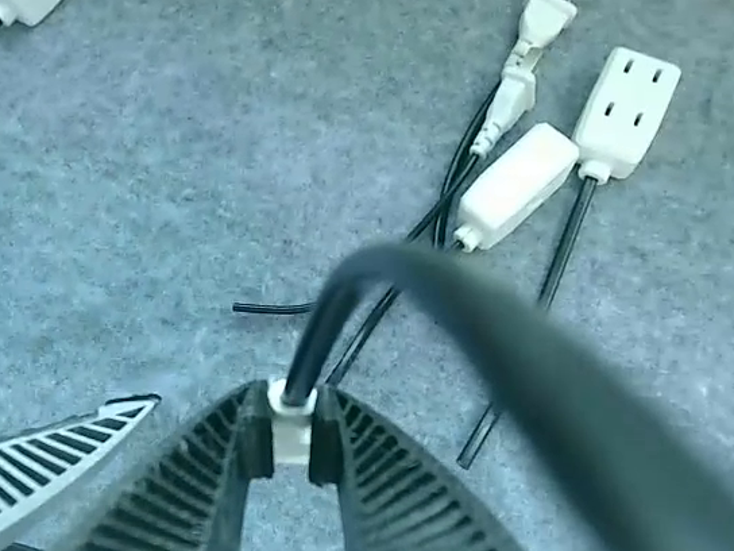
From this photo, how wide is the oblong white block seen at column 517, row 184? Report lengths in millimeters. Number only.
25
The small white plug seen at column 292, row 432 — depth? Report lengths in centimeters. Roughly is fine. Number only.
12
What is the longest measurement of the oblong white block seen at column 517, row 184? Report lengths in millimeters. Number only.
58
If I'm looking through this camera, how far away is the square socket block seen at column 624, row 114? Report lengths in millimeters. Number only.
248
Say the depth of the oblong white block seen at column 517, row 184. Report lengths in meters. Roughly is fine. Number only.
0.23
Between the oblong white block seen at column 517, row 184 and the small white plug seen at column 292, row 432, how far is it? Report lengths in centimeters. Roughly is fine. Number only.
15
